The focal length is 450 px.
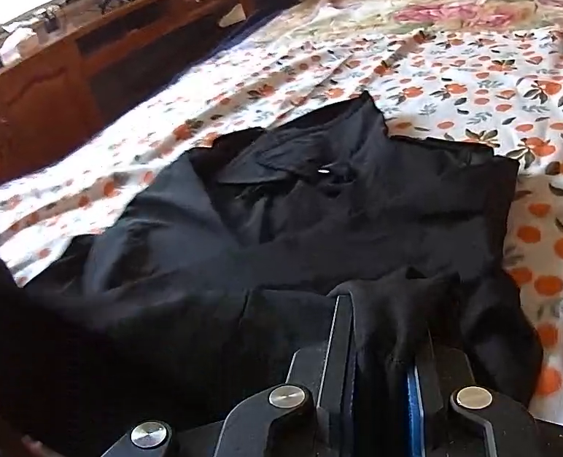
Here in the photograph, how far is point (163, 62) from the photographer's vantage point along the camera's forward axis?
5.784 feet

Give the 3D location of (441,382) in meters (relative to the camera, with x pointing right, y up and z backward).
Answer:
(0.031, -0.031, -0.084)

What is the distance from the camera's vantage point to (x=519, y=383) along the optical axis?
228 mm

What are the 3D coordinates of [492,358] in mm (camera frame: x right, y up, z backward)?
(119, -78, -237)

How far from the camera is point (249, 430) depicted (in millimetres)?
72

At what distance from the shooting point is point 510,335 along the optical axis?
0.247 meters

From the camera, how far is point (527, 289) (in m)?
0.295

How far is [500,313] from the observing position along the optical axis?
0.826ft

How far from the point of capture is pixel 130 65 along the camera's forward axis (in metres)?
1.639

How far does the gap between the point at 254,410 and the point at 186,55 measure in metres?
1.977

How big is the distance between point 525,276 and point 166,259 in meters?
0.305

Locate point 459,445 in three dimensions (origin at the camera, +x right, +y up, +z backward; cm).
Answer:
(2.9, -3.8, -6.8)

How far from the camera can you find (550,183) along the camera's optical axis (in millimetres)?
382

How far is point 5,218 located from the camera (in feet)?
2.457
